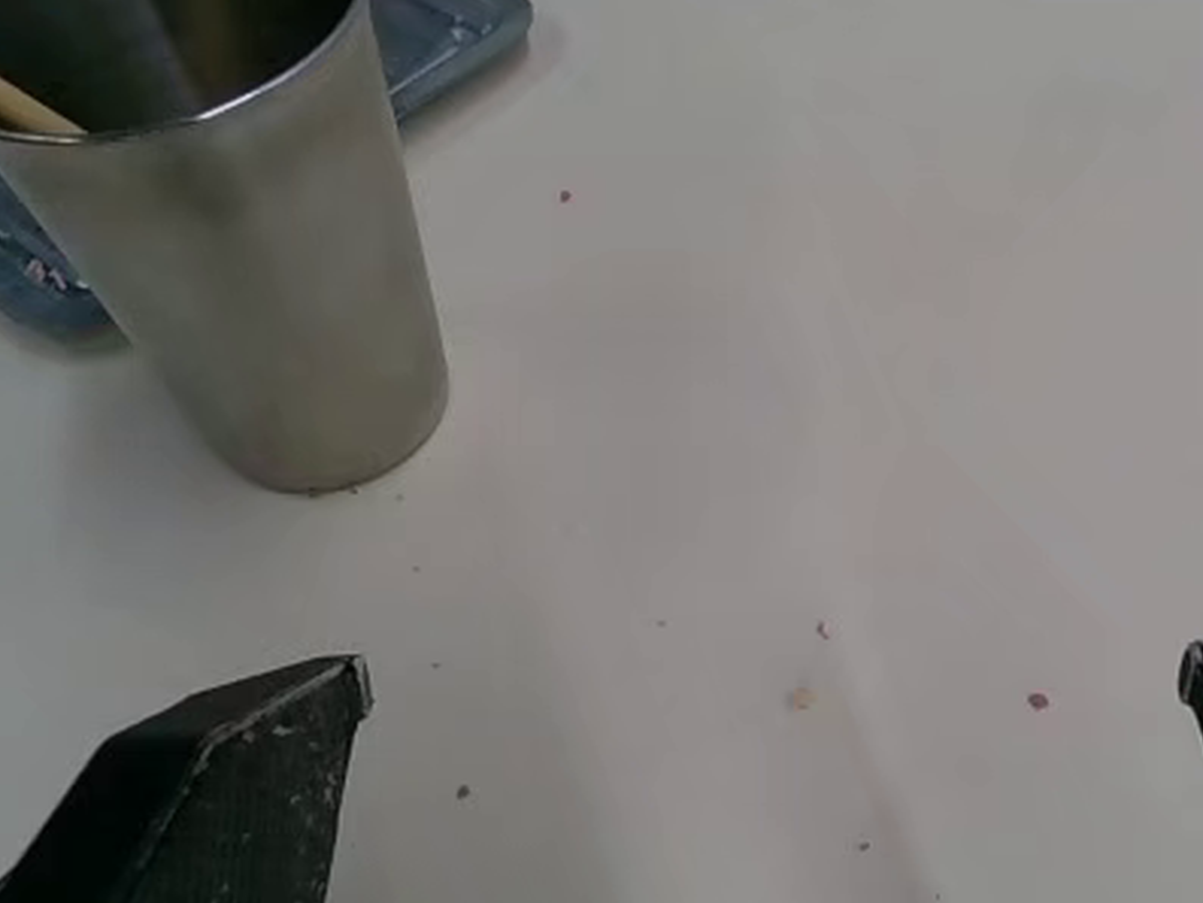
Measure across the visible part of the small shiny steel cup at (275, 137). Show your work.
Real size ≈ 6.1 cm
Edge pixels: (91, 283), (377, 58)
Size in pixels = √((377 - 91)² + (283 - 58)²) = 364 px
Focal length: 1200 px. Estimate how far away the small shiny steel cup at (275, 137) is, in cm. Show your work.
Depth = focal length · real size / size in pixels = 1200 · 6.1 / 364 = 20.1 cm
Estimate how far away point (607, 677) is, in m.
0.217
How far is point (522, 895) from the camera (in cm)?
19.5
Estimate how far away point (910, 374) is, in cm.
25.6
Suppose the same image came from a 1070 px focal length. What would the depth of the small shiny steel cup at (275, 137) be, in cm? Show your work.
Depth = focal length · real size / size in pixels = 1070 · 6.1 / 364 = 17.9 cm
